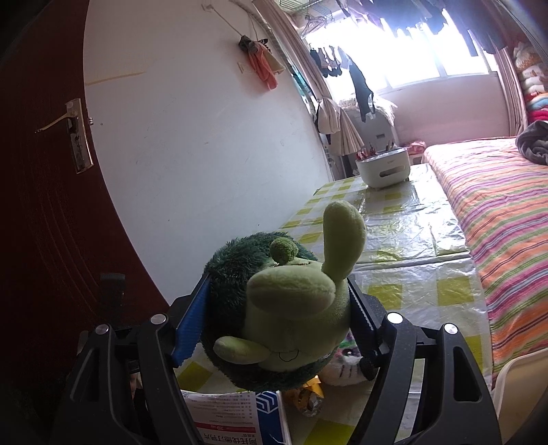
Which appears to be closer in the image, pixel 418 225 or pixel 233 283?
pixel 233 283

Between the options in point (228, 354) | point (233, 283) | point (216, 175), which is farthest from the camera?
point (216, 175)

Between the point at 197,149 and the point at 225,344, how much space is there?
792mm

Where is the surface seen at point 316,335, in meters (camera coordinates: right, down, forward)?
(0.019, 0.050, 0.085)

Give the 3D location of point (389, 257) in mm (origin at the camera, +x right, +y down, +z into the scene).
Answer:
(214, 62, 351)

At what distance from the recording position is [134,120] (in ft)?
1.75

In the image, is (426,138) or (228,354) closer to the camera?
(228,354)

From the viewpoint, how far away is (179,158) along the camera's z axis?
2.210 feet

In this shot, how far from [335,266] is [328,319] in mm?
25

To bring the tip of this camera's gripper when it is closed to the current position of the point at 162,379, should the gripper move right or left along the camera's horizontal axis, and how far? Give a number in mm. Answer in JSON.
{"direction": "left", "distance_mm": 34}

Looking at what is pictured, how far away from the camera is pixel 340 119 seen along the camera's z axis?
5.110 feet

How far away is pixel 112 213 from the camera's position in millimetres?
363

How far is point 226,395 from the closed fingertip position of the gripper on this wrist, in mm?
133

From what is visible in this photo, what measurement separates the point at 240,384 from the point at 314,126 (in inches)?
68.90

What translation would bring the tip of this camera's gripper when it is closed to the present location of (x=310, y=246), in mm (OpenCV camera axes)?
(87, 20, 393)

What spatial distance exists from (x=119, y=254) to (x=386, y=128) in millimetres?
2139

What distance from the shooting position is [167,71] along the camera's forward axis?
61.3cm

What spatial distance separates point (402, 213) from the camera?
477mm

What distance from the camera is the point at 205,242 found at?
28.86 inches

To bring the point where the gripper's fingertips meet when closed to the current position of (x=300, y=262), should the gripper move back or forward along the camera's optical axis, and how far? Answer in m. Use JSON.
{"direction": "back", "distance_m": 0.025}

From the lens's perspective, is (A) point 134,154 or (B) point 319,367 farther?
(A) point 134,154

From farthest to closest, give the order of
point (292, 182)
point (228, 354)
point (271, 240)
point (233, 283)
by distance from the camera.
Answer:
point (292, 182)
point (271, 240)
point (233, 283)
point (228, 354)

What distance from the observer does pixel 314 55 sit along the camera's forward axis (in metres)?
1.40

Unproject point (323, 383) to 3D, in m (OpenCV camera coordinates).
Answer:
(0.054, 0.180, 0.183)

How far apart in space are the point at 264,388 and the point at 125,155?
703 millimetres

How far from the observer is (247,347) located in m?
0.08

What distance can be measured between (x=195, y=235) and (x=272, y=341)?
2.233 ft
